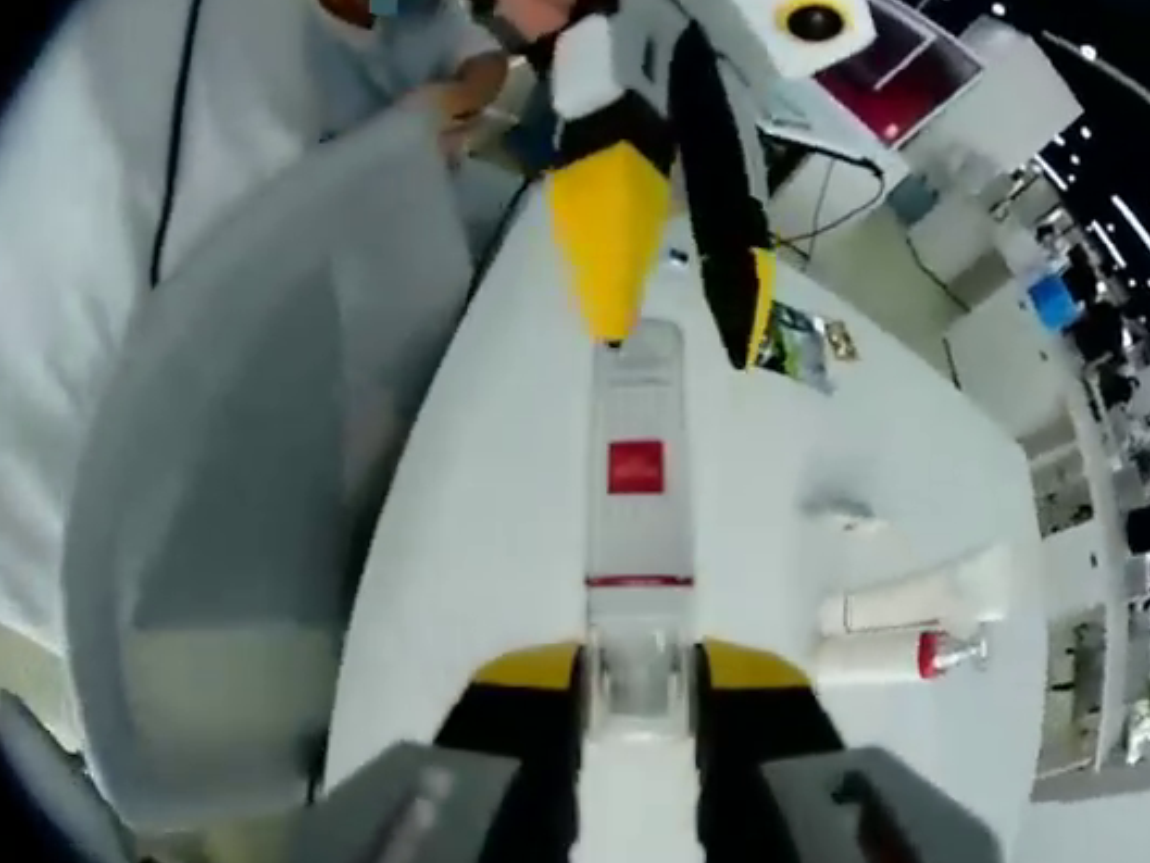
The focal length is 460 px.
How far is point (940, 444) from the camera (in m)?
0.605
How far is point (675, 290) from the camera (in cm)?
46.4
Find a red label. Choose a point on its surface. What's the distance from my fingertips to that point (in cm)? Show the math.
Where the fingertips would meet: pixel (676, 626), depth ≈ 12.8 cm
Red label: pixel (633, 461), depth ≈ 12.3 cm
Forward = object depth − fingertip depth = 12.3 − 12.8 = -0.5 cm
Right of the fingertips ≈ -1.3 cm
Down from the fingertips ≈ -5.0 cm
Distance = √(forward² + right² + down²) = √((-0.5)² + (-1.3)² + (-5.0)²) = 5.2 cm
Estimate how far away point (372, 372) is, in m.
0.273
